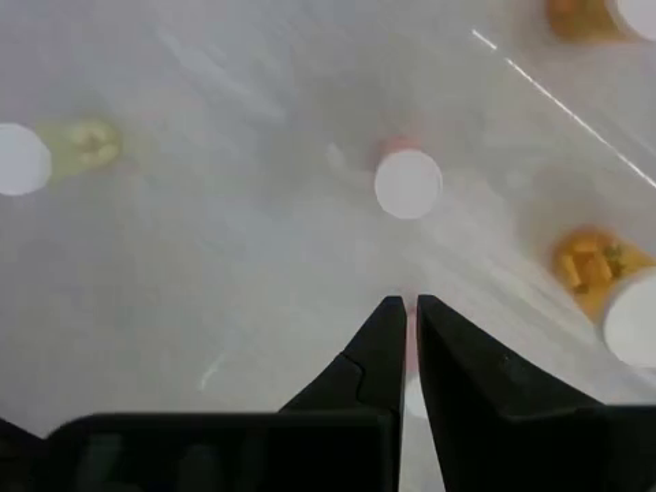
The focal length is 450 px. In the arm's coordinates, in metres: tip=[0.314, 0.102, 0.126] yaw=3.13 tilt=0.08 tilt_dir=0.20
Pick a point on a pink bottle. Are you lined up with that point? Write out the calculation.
Pink bottle: at (407, 181)
Spot straight below the gripper: (412, 191)
Error right in the picture ~ -0.002 m
Error up in the picture ~ 0.019 m
Picture right, in the arm's axes = (cos(yaw), sin(yaw)) = (cos(3.13), sin(3.13)) = (-1.000, 0.012)
Picture up, in the arm's axes = (-sin(yaw), cos(yaw)) = (-0.012, -1.000)
Move = error right * picture right + error up * picture up = -0.002 * (-1.000, 0.012) + 0.019 * (-0.012, -1.000) = (0.002, -0.019) m
Target = tip + move = (0.314, 0.102) + (0.002, -0.019) = (0.316, 0.083) m
Distance to move = sqrt(0.002**2 + (-0.019)**2) = 0.019 m
Lined up (within 0.02 m)? 0.019 < 0.02, so yes
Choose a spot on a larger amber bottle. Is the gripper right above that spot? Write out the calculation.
Larger amber bottle: at (630, 297)
Spot straight below the gripper: (412, 191)
Error right in the picture ~ 0.085 m
Error up in the picture ~ -0.025 m
Picture right, in the arm's axes = (cos(yaw), sin(yaw)) = (cos(3.13), sin(3.13)) = (-1.000, 0.012)
Picture up, in the arm's axes = (-sin(yaw), cos(yaw)) = (-0.012, -1.000)
Move = error right * picture right + error up * picture up = 0.085 * (-1.000, 0.012) + (-0.025) * (-0.012, -1.000) = (-0.085, 0.026) m
Target = tip + move = (0.314, 0.102) + (-0.085, 0.026) = (0.229, 0.128) m
Distance to move = sqrt((-0.085)**2 + 0.026**2) = 0.089 m
Lined up (within 0.02 m)? 0.089 >= 0.02, so no
